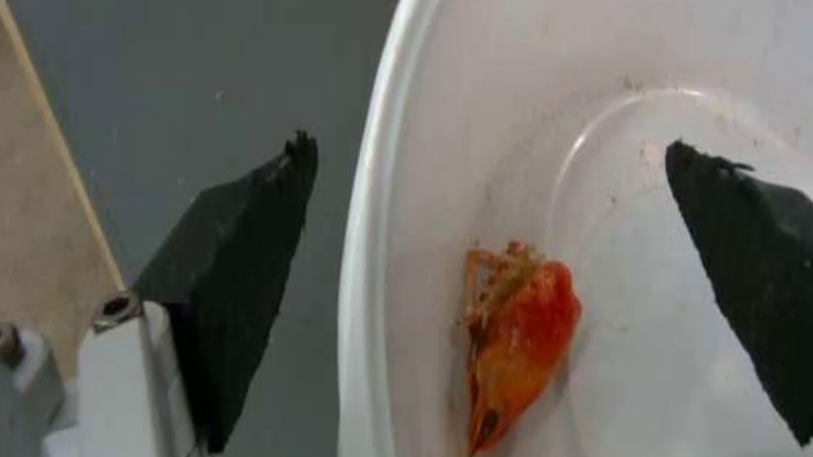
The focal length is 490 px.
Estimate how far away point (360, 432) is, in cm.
8.0
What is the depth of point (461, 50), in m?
0.138
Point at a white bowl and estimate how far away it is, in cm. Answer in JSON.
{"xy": [681, 2], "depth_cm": 18.2}
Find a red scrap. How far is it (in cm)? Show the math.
Position in the image: (518, 336)
Edges: (467, 350), (569, 347)
Apparent size = √((569 − 467)² + (350 − 347)²) = 102 px
True size ≈ 3.2 cm
Depth = focal length × true size / apparent size = 490 × 3.2 / 102 = 15.4 cm
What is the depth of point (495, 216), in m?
0.185
